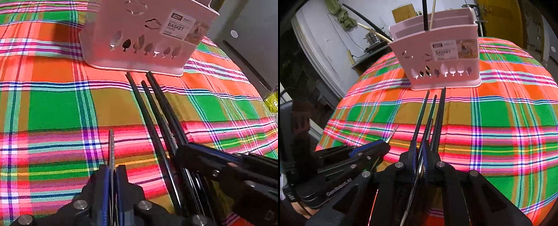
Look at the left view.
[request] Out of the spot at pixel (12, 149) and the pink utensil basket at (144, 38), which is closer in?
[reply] the spot at pixel (12, 149)
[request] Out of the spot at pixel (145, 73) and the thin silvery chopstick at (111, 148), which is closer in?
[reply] the thin silvery chopstick at (111, 148)
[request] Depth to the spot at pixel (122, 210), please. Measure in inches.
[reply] about 2.9 inches
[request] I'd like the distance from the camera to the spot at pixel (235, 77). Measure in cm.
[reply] about 35.0 centimetres
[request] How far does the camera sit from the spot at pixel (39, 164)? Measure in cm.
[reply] about 10.5 centimetres
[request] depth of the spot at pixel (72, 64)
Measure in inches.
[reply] about 7.1 inches
